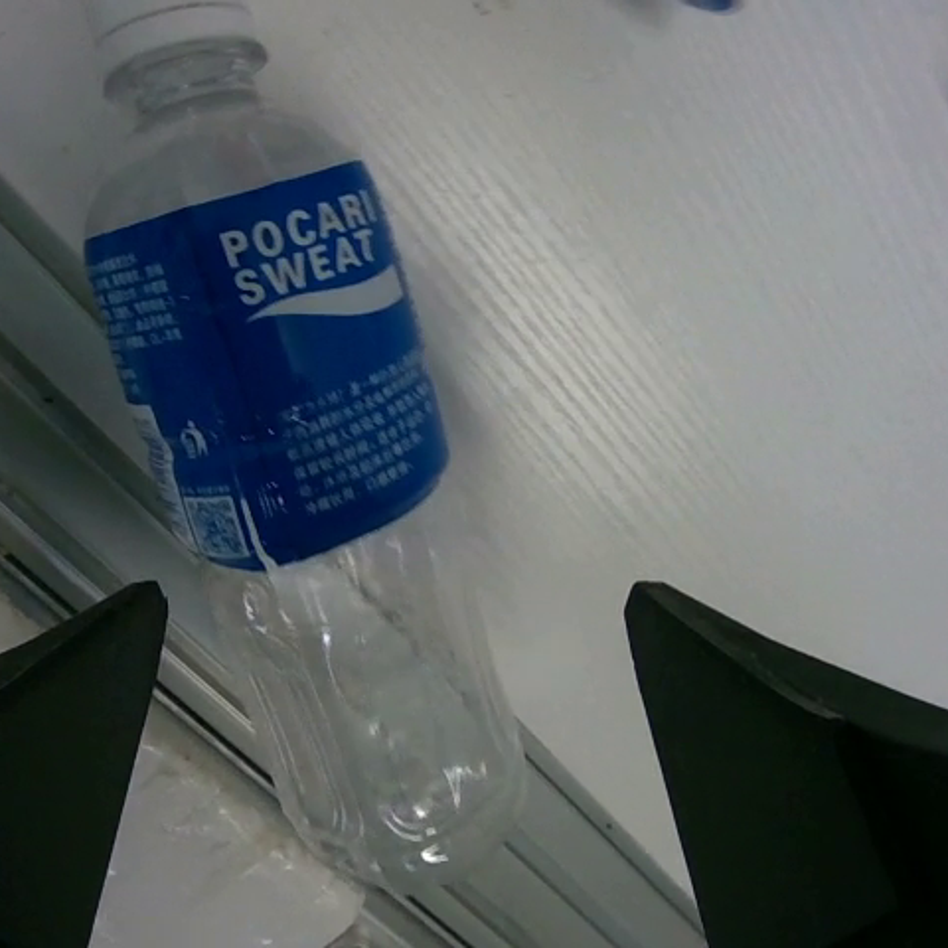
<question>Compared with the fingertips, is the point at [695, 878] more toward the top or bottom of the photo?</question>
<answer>Bottom</answer>
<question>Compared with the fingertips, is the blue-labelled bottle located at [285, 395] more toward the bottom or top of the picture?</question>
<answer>Top</answer>
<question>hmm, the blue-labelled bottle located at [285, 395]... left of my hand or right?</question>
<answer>Left</answer>
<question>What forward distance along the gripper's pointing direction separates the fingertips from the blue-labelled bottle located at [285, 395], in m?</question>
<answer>0.019 metres</answer>
